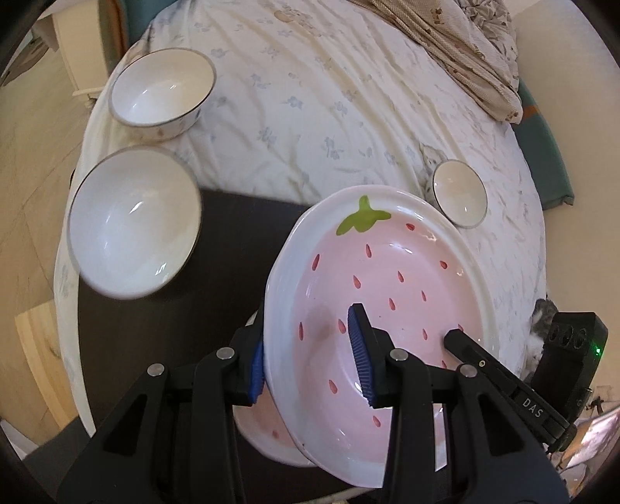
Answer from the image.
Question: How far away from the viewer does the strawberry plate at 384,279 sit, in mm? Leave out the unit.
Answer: 156

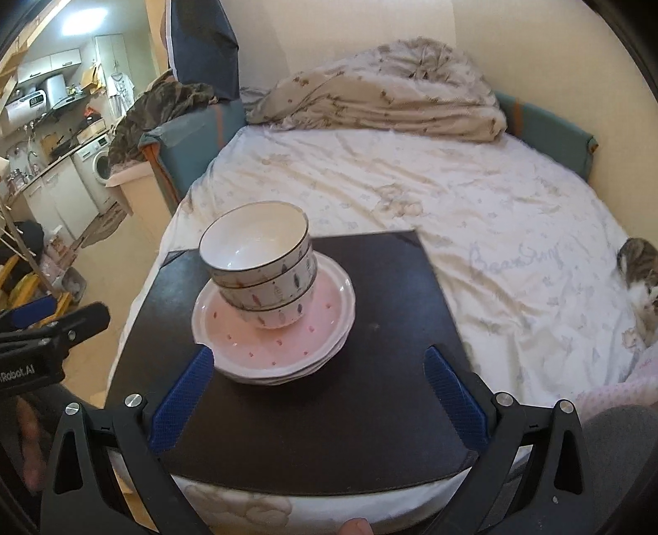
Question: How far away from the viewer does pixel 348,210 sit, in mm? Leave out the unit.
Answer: 515

